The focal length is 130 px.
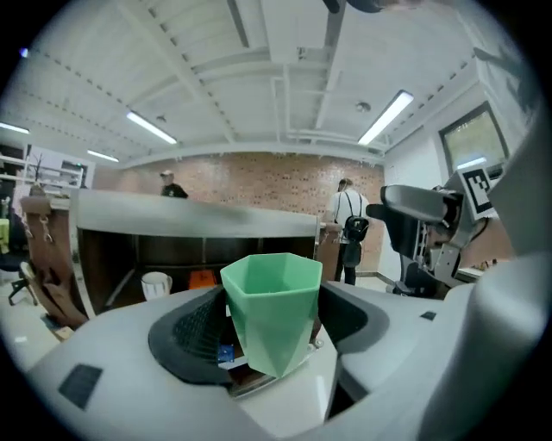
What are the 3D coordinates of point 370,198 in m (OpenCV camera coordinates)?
(2.121, -0.457, 2.513)

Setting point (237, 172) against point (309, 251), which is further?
point (237, 172)

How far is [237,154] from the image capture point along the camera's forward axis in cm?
279.6

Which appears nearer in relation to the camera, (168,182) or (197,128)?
(168,182)

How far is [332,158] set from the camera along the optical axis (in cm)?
261.2

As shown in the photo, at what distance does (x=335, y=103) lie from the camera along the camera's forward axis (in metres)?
1.564

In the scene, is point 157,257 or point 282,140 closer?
point 157,257

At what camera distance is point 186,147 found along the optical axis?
2.896 metres

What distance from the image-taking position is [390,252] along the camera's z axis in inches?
85.52

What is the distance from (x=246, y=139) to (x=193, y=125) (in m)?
1.273

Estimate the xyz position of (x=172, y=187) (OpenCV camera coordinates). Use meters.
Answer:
(-1.780, -0.553, 1.899)

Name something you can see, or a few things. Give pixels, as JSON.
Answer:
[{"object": "pale green faceted cup", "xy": [270, 307]}]

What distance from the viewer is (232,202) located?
9.162 feet

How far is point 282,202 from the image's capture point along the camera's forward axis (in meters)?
2.684

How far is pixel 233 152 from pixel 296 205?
1935mm

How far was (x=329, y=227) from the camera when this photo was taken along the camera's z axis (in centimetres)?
59.9

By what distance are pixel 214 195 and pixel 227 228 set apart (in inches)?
113.27

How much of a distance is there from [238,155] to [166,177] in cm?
162.1
